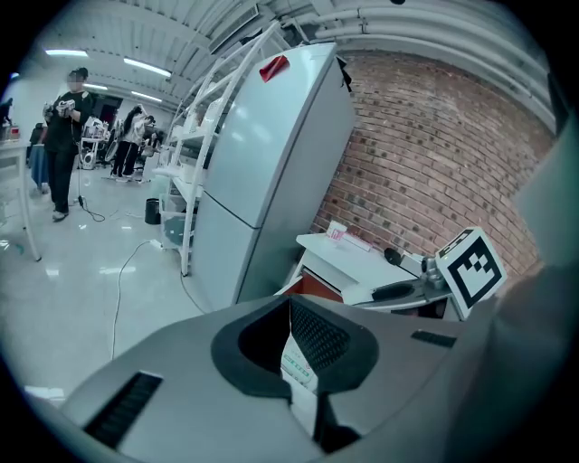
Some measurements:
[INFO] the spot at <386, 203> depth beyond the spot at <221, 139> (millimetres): 119
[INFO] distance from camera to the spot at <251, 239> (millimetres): 495
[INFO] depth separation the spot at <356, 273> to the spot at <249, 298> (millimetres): 393
